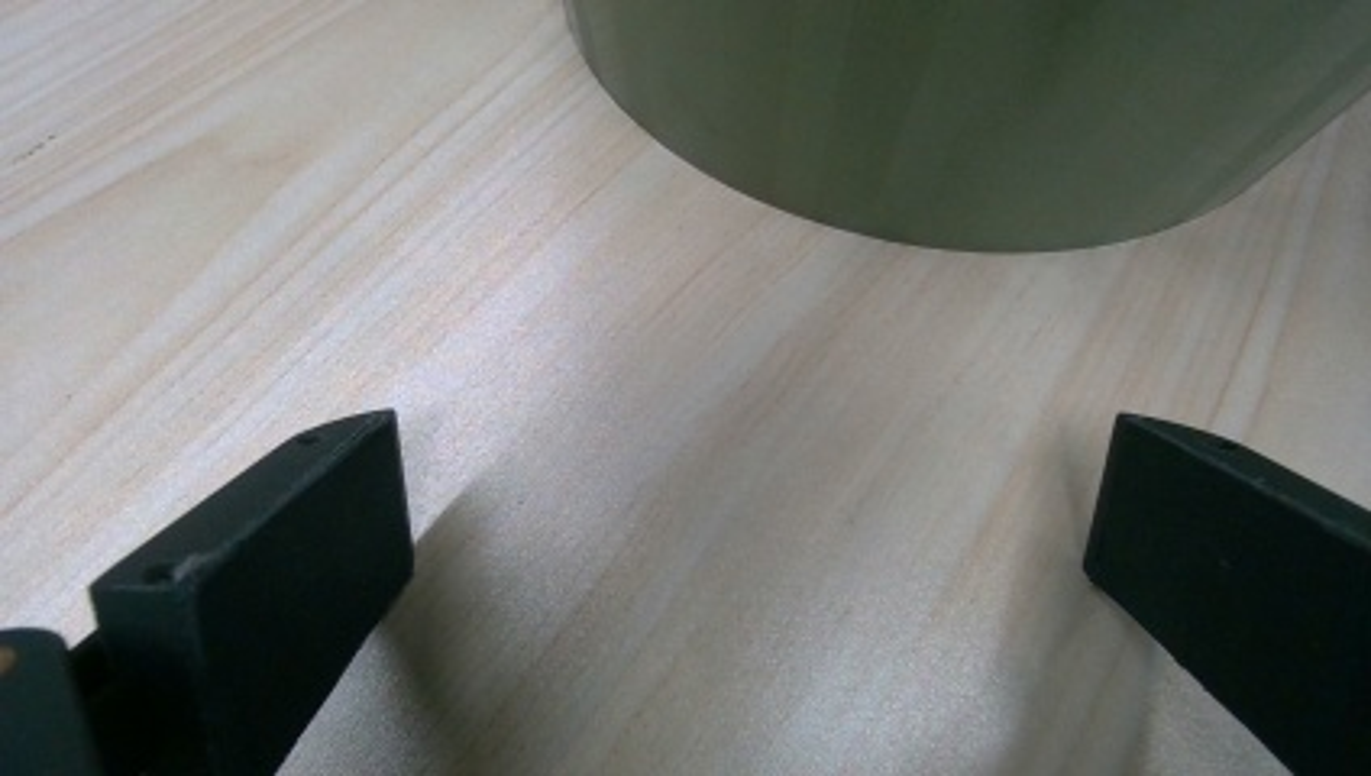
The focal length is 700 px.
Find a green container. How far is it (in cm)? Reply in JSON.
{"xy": [974, 124], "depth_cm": 9.6}
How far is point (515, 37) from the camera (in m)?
0.15
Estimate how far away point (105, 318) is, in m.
0.12
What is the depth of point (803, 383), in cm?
11.0
